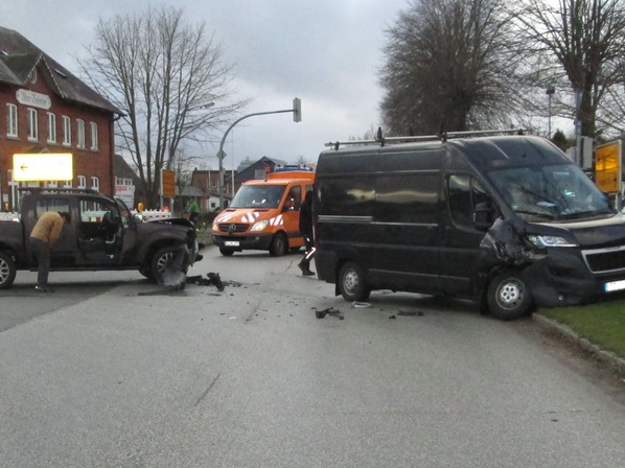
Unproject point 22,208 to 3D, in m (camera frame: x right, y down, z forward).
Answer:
(-5.48, -0.48, 19.91)

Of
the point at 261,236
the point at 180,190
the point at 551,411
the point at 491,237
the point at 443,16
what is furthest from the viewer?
the point at 180,190

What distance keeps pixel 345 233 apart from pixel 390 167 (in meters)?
1.59

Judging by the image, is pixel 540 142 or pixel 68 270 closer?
pixel 540 142

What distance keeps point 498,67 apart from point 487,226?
133 feet

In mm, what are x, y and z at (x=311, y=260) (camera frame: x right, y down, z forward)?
(-15, 693, 27216)

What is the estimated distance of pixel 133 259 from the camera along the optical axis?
67.8 feet

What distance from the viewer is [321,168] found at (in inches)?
708

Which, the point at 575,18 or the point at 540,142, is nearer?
the point at 540,142

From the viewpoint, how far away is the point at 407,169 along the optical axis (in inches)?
642

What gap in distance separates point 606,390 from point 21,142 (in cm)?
4533

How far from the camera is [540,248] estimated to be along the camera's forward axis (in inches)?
573

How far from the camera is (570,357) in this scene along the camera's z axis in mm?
11532

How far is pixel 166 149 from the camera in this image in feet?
190

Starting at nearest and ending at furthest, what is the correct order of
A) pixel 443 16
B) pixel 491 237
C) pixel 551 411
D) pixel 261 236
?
pixel 551 411 → pixel 491 237 → pixel 261 236 → pixel 443 16

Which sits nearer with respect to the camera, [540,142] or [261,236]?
[540,142]

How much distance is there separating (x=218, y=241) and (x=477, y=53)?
35118 mm

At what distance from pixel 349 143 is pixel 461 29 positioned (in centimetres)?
4968

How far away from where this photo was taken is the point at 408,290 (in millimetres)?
16651

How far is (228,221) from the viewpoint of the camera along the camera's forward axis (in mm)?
32564

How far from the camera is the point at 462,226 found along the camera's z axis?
15348mm

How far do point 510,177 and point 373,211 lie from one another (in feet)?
8.50

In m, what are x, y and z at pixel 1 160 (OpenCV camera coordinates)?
(-14.39, -3.40, 48.87)
